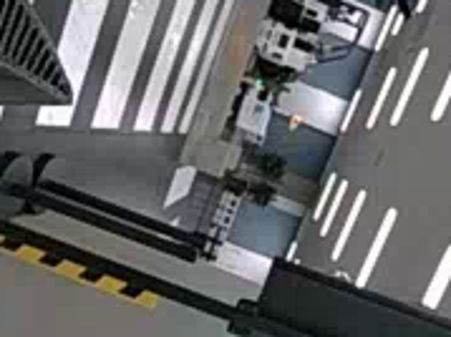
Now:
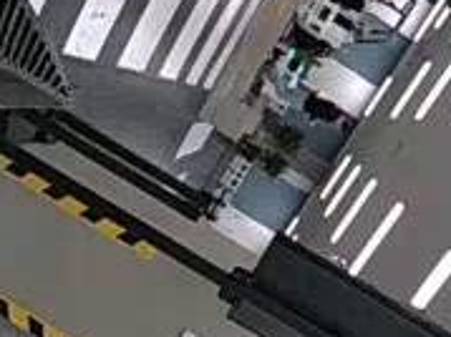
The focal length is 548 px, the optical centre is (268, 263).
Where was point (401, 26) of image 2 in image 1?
[360, 39]
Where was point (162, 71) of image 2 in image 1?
[136, 125]
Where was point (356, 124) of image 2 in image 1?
[335, 141]
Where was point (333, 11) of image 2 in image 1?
[291, 36]
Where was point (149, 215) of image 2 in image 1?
[148, 264]
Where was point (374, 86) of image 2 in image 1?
[345, 101]
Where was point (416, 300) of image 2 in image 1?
[427, 301]
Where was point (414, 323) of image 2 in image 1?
[427, 321]
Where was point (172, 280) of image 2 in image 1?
[181, 324]
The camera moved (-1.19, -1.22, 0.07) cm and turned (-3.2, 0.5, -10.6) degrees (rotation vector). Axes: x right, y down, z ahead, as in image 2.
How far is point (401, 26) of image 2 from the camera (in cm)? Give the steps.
Match in image 1: (360, 39)
Lens distortion: small
Corrected for the turn = (360, 39) rotated by (3.2, -0.5, 10.6) degrees = (401, 24)
Disparity in y = 24 - 26 = -2 px, too small to triangulate
Depth ≈ 1028.2 cm
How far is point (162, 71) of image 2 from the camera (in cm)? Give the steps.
Match in image 1: (136, 125)
Lens distortion: small
Corrected for the turn = (136, 125) rotated by (3.2, -0.5, 10.6) degrees = (160, 69)
Disparity in x = 160 - 162 = -2 px, too small to triangulate
Depth ≈ 376.4 cm
